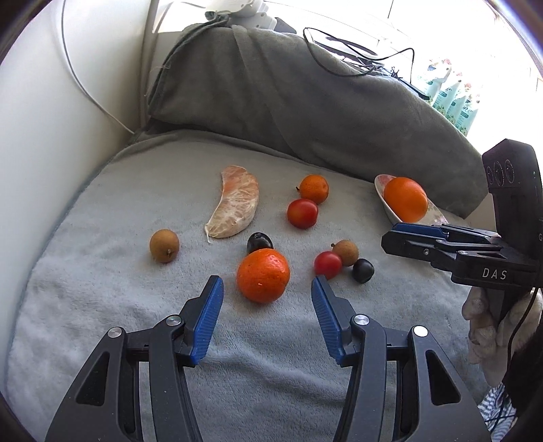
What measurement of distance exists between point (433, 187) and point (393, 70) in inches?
11.00

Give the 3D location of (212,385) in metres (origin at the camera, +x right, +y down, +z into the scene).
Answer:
(-0.034, 0.098, 0.097)

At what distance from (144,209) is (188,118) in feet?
0.561

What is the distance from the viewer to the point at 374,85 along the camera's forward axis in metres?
0.216

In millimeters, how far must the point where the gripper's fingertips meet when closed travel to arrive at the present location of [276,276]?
10

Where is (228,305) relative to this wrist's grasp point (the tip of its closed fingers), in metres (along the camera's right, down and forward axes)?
(-0.028, 0.023, 0.011)

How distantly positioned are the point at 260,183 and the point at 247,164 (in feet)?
0.148

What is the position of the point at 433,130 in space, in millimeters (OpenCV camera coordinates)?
(307, -175, 262)

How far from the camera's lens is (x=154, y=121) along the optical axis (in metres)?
0.271

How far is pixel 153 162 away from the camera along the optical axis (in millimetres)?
240

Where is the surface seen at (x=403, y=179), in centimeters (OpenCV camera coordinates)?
(20.4, -7.0, 25.9)

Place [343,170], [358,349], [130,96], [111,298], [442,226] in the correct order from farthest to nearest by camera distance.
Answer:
[343,170] → [130,96] → [442,226] → [111,298] → [358,349]

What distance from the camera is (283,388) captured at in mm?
104

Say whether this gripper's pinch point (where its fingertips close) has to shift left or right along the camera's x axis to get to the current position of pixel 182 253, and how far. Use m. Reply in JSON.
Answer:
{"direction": "left", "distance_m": 0.071}

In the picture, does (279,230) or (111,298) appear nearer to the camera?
(111,298)

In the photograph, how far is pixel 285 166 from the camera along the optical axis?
0.306m

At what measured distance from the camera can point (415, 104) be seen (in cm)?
23.6

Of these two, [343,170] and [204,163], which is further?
[343,170]

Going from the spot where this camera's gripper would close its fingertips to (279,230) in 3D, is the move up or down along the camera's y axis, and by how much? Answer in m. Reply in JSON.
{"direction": "up", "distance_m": 0.030}

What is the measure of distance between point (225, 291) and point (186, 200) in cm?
11.1

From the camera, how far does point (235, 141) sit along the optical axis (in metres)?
0.314

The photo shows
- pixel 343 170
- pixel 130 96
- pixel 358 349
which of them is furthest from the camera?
pixel 343 170

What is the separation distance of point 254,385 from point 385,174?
362 mm

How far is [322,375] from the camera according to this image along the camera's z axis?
0.377 feet

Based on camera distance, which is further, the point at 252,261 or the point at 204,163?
the point at 204,163

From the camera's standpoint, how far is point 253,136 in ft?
1.028

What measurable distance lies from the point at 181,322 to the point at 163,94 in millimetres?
300
